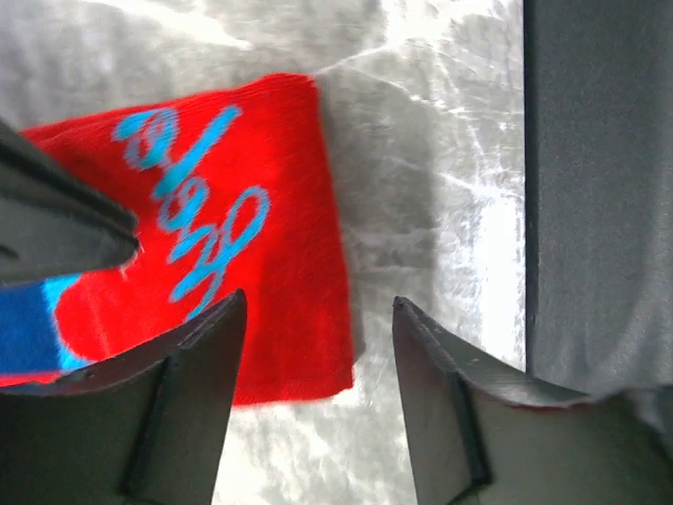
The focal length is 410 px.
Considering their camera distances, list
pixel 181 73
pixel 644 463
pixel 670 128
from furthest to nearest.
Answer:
pixel 181 73, pixel 670 128, pixel 644 463

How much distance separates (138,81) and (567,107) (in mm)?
173

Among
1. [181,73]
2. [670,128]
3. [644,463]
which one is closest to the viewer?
[644,463]

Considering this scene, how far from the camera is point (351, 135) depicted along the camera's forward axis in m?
0.165

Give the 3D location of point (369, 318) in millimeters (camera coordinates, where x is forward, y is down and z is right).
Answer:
(180, 27, 15)

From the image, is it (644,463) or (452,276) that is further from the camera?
(452,276)

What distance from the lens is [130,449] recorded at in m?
0.067

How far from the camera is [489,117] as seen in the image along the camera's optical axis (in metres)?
0.155

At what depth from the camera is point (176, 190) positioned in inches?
6.63

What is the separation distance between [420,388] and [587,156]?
4.36 inches

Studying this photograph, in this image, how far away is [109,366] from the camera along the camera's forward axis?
81 mm

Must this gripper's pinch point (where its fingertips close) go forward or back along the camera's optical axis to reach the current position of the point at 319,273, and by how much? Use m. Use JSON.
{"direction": "forward", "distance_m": 0.024}

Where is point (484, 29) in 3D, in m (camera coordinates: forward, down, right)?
(0.149, -0.082, 0.054)

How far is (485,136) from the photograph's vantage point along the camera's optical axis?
156mm

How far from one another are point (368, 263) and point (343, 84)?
73mm

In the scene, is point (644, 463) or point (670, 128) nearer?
point (644, 463)

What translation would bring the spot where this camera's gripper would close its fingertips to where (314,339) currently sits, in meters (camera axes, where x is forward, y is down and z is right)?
(0.024, 0.018, -0.003)

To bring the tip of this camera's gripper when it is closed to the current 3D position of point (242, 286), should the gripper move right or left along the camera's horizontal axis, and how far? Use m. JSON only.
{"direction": "left", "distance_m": 0.033}

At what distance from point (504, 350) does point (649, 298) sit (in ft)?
0.186

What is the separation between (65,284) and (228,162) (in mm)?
103

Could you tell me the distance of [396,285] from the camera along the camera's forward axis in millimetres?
174

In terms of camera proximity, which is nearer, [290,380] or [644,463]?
[644,463]

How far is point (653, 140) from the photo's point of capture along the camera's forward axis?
144 millimetres

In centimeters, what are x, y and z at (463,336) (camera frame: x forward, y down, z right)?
(17.4, 3.4, 5.4)

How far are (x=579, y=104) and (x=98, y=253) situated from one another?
17.7 cm

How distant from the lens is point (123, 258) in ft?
0.468

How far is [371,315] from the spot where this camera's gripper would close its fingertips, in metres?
0.038
